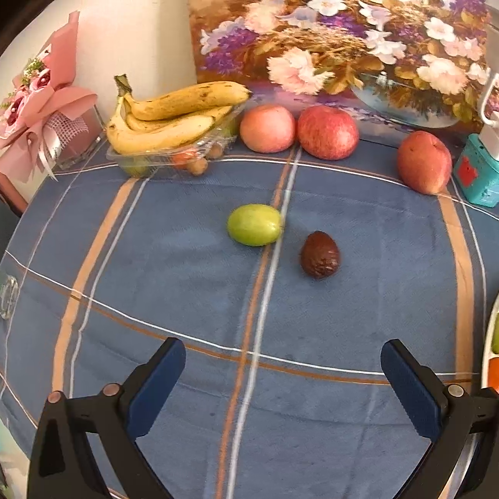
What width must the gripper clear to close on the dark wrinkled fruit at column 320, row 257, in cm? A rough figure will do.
3

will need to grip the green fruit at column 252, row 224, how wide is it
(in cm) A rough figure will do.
5

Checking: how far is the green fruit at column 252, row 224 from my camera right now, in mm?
198

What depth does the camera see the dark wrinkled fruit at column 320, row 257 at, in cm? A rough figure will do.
19

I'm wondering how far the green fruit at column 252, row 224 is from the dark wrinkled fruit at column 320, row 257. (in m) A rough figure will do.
0.06

